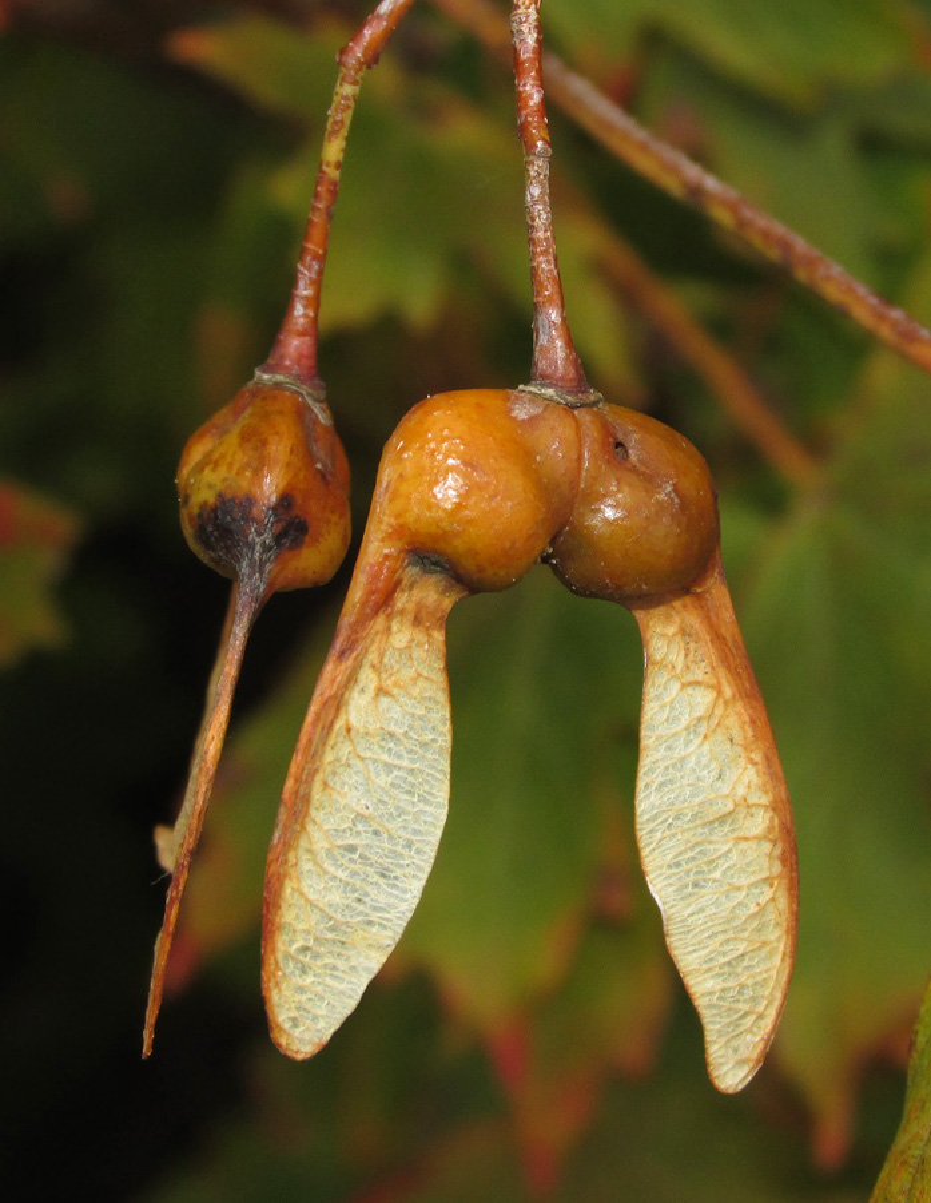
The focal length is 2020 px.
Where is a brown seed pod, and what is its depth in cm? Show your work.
Position in the image: (693, 731)
Edges: (624, 411), (758, 1068)
Apparent size = sqrt((758 - 624)^2 + (1068 - 411)^2) = 671 px
Physical size: about 3.1 cm
Depth = focal length * physical size / apparent size = 2020 * 3.1 / 671 = 9.3 cm
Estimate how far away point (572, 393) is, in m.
0.092
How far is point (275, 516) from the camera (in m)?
0.091
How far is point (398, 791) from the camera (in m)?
0.090
